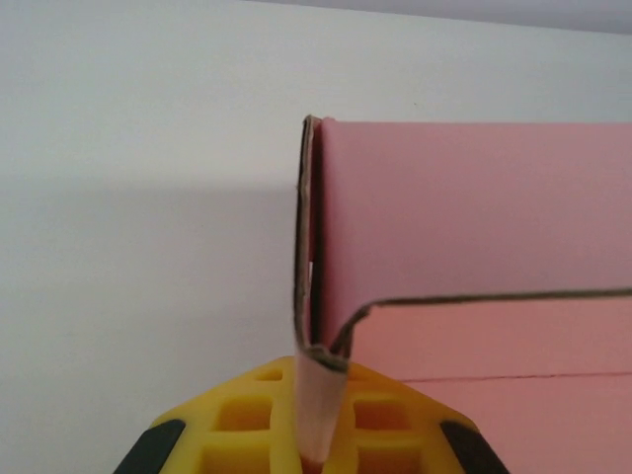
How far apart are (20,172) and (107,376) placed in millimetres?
151

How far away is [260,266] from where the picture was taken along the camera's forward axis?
237 millimetres

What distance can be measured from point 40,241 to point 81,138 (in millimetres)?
86

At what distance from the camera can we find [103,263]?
0.726 feet

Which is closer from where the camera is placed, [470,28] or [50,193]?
[50,193]

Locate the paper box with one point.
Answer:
(474, 206)

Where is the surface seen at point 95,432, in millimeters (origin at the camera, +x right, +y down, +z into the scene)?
(-99, 89, 175)

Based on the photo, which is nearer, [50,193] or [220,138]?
[50,193]

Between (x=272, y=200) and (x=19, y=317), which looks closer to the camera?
(x=19, y=317)

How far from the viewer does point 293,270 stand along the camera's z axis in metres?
0.229

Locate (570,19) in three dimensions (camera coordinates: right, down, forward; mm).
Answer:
(356, -301, 530)

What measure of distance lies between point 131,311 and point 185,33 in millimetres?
278

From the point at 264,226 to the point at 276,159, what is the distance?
62 mm

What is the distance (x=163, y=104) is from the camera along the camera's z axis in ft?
0.993

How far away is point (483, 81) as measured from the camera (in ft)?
1.321

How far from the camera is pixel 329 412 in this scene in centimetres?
6.6

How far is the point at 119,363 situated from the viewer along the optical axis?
0.193 m

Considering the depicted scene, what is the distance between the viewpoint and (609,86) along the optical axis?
44.2 cm
